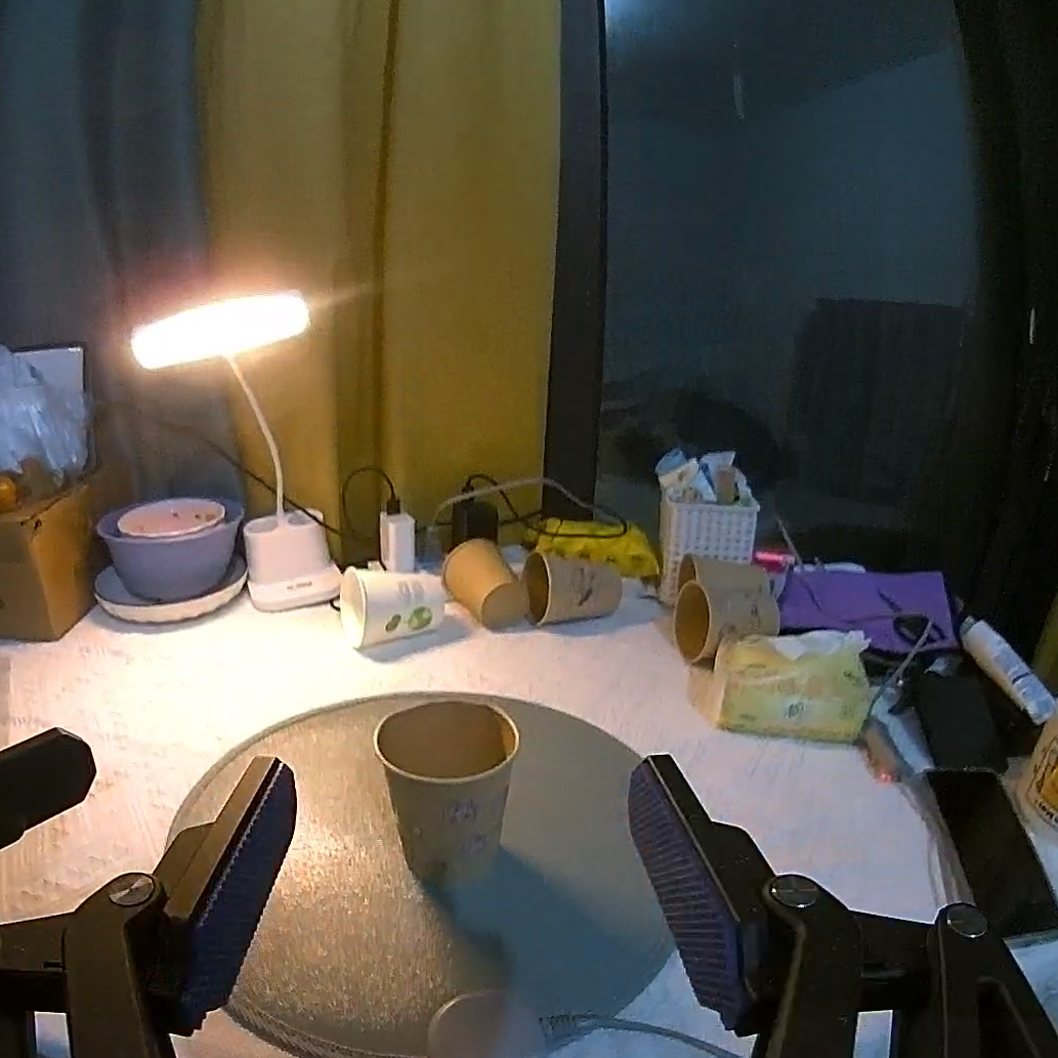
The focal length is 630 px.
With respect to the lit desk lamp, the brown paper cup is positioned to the right in the frame.
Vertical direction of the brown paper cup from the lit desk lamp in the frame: down
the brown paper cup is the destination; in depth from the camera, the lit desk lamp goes closer
